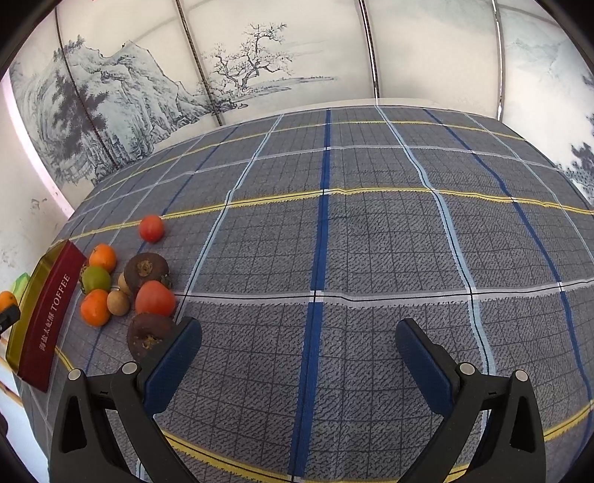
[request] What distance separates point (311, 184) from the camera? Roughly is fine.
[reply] 23 cm
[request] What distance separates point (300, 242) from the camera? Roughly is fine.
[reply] 18 cm
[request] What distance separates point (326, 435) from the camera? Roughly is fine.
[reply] 8 cm
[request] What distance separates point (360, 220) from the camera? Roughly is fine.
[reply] 18 cm
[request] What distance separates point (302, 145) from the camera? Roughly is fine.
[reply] 31 cm
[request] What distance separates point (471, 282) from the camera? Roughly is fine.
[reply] 12 cm
